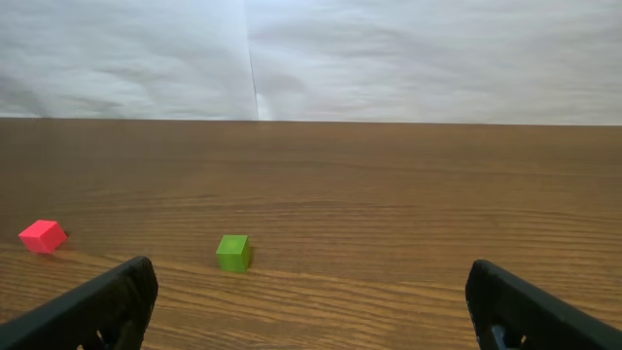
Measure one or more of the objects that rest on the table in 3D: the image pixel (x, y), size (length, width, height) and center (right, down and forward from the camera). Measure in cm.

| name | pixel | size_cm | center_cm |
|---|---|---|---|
| green cube | [233, 251] | [2.9, 2.4, 2.5] | [-7.9, 8.4, 33.2] |

